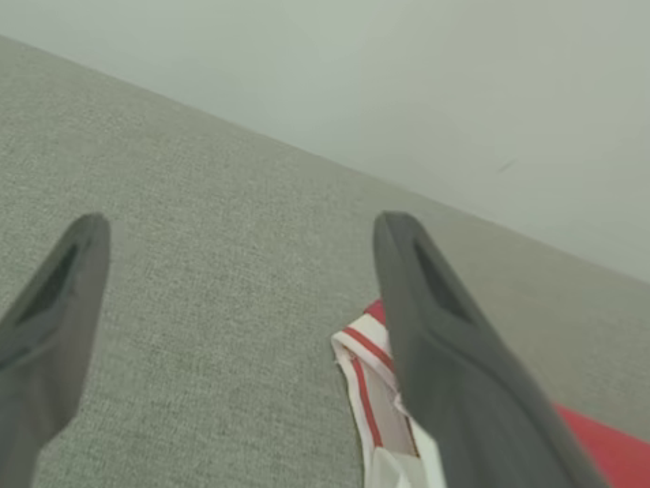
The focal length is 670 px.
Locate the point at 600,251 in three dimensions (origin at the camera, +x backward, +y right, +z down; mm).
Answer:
(-721, 282, 7)

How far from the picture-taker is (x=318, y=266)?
1.099 ft

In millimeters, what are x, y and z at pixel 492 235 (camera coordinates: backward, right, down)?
(-482, 117, -7)

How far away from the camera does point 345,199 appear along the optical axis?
420 millimetres

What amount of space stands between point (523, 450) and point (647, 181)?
0.687 metres

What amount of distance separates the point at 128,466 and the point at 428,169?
51.1 centimetres

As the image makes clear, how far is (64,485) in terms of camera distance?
0.193m

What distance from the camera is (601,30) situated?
2.004 ft

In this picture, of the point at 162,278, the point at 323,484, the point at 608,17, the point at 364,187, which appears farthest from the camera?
the point at 608,17

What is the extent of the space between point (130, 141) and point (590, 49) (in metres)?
0.446

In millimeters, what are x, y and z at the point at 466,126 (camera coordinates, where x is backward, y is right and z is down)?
(-649, 134, -113)

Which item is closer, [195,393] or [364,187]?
[195,393]

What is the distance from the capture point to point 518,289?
1.367ft

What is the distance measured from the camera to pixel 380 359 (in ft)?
0.940

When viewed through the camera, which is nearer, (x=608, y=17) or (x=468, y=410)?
(x=468, y=410)

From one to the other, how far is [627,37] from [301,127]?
30.0cm

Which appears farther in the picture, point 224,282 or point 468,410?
point 224,282

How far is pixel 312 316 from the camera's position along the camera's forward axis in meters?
0.299

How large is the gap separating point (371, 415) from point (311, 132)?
0.415m

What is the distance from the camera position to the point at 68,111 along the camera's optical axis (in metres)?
0.369

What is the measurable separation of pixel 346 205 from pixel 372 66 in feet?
0.806

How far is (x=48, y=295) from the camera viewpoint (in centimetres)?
8.7

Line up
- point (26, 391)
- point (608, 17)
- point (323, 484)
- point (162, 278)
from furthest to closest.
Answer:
point (608, 17) > point (162, 278) > point (323, 484) > point (26, 391)
